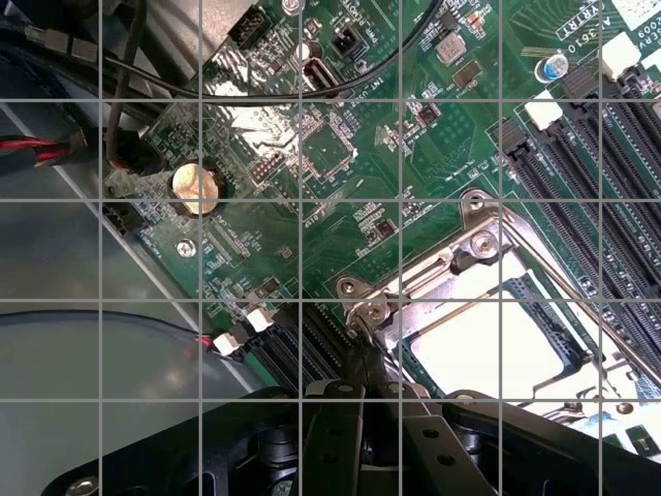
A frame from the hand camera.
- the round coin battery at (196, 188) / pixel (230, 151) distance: 0.8 inches
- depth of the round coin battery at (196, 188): 6.1 inches
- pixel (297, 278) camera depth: 6.5 inches
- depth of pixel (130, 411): 5.3 inches
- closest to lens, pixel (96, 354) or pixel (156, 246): pixel (96, 354)
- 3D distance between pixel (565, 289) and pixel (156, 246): 6.2 inches
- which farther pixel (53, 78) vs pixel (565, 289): pixel (53, 78)
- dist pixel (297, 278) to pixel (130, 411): 2.9 inches
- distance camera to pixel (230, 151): 6.0 inches
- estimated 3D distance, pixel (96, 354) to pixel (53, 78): 5.0 inches
